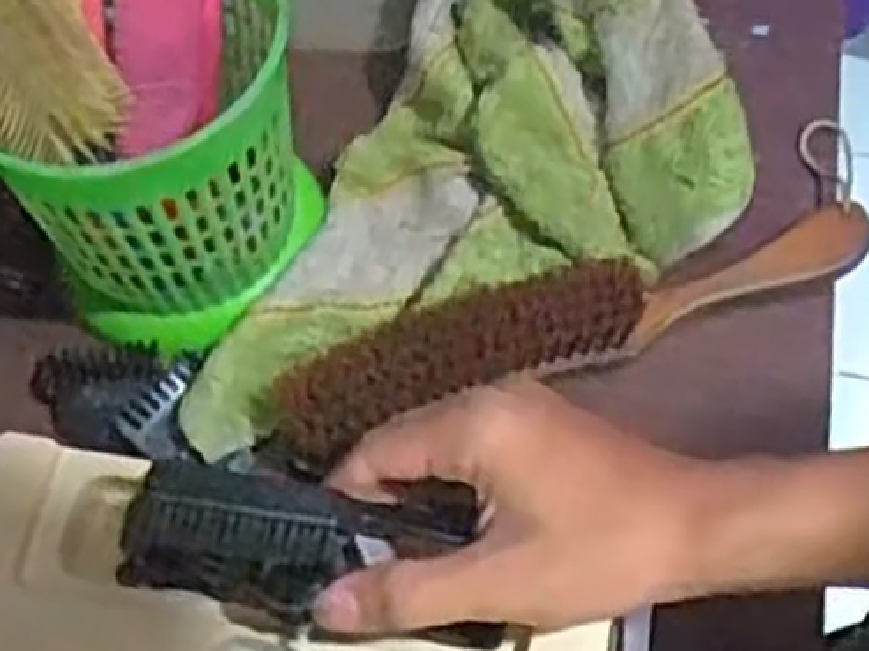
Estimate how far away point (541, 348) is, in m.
0.49
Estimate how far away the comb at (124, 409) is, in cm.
51.0
